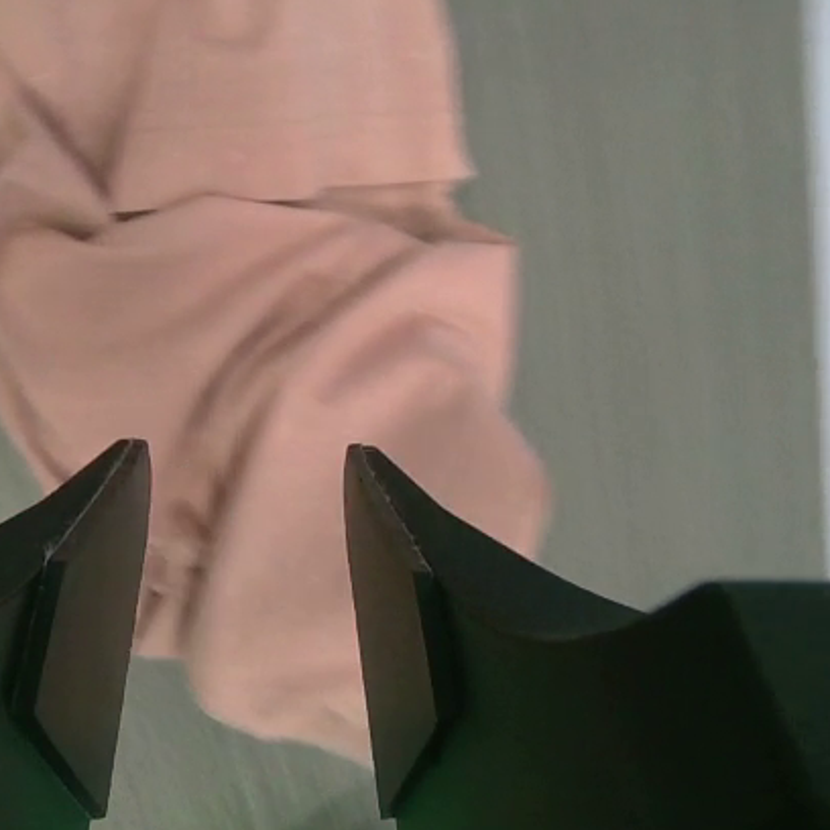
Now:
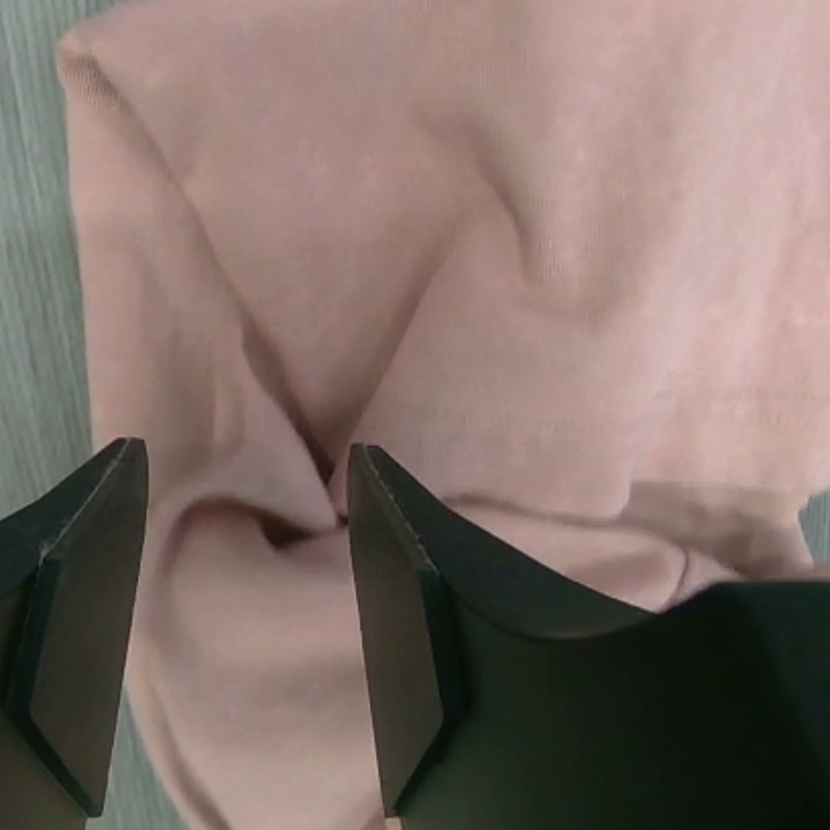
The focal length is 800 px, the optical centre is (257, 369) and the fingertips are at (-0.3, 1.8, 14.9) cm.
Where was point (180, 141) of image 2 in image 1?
out of view
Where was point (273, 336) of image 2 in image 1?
[43, 95]
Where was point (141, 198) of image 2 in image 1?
out of view
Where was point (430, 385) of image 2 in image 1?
[159, 111]
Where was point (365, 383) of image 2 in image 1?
[115, 120]
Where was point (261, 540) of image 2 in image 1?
[62, 241]
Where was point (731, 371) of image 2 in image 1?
[373, 93]
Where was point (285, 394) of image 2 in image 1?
[60, 137]
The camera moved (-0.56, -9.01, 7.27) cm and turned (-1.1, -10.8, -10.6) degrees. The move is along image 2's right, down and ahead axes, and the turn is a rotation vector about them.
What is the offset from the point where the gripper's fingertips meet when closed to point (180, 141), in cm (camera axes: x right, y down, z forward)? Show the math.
Same point in image 1: out of view, so can't triangulate
Estimated depth: about 16.7 cm
Right of the camera = (x - centre x) * depth / focal length = (180 - 257) * 16.7 / 800 = -1.6 cm
Down from the camera = (y - centre y) * depth / focal length = (141 - 369) * 16.7 / 800 = -4.8 cm
Offset = (right, down, depth) - fingertips = (-1.6, -4.8, 16.7) - (-0.3, 1.8, 14.9) = (-1.3, -6.6, 1.8) cm
Between the fingers? no
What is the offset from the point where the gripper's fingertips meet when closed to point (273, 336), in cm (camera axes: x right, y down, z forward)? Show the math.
Same point in image 1: (43, 95)
Lens distortion: small
Without the rotation = (43, 95) rotated by (1.1, 10.8, 10.6) degrees = (251, 65)
Shift in y = 65 - 336 = -271 px
Pixels from centre = 65 - 369 = -304 px
Depth = (focal length * move down - pixels from centre * move ahead) / shift = (800 * (-9.01) - (-304) * 7.27) / (-271) = (-7208 - (-2210.08)) / (-271) = -4997.92 / (-271) = 18.4 cm
Right of the camera = (x - centre x) * depth / focal length = (273 - 257) * 18.4 / 800 = 0.4 cm
Down from the camera = (y - centre y) * depth / focal length = (336 - 369) * 18.4 / 800 = -0.8 cm
Offset = (right, down, depth) - fingertips = (0.4, -0.8, 18.4) - (-0.3, 1.8, 14.9) = (0.7, -2.6, 3.5) cm
Between the fingers? no
